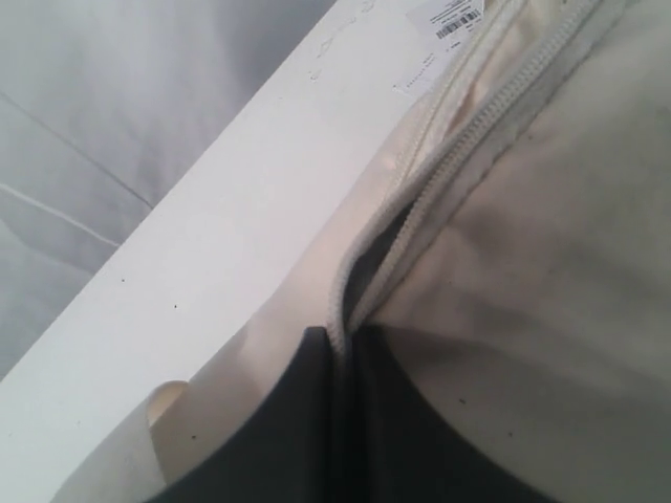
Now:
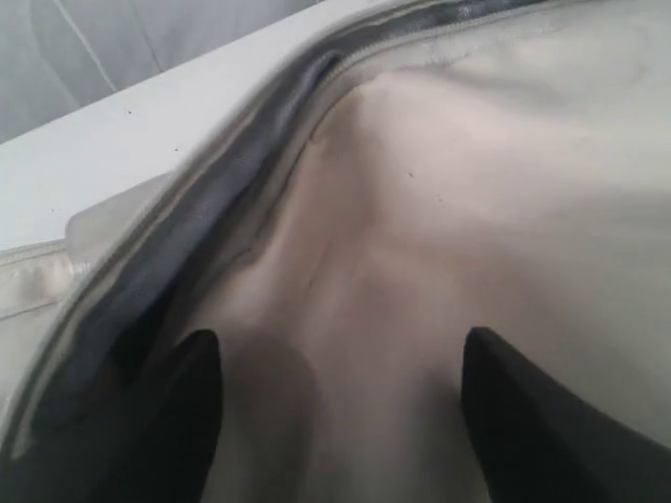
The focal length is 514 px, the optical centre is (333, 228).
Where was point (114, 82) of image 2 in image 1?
[112, 237]
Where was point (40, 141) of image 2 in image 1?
[51, 341]
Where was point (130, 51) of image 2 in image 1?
[113, 204]
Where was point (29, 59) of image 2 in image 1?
[20, 256]
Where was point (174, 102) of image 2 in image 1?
[162, 248]
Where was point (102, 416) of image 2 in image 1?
on the gripper
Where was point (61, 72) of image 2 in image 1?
[56, 254]
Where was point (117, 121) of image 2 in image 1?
[114, 291]
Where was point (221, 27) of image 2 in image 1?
[192, 139]
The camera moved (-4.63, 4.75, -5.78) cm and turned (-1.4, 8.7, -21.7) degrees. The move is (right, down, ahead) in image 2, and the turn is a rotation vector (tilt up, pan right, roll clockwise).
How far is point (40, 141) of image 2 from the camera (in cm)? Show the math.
Same point in image 1: (51, 341)
Lens distortion: small
Without the rotation = (51, 341) rotated by (1.4, -8.7, 21.7) degrees = (-81, 200)
Parallax in x = -81 - 40 = -121 px
Pixels from centre = -81 - 333 = -414 px
Depth = (focal length * move right - pixels from centre * move ahead) / parallax = (514 * (-4.63) - (-414) * (-5.78)) / (-121) = (-2379.82 - 2392.92) / (-121) = -4772.74 / (-121) = 39.4 cm
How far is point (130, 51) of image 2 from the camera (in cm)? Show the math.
Same point in image 1: (113, 204)
Lens distortion: small
Without the rotation = (113, 204) rotated by (1.4, -8.7, 21.7) degrees = (44, 88)
Parallax in x = 44 - 130 = -86 px
Pixels from centre = 44 - 333 = -289 px
Depth = (focal length * move right - pixels from centre * move ahead) / parallax = (514 * (-4.63) - (-289) * (-5.78)) / (-86) = (-2379.82 - 1670.42) / (-86) = -4050.24 / (-86) = 47.1 cm
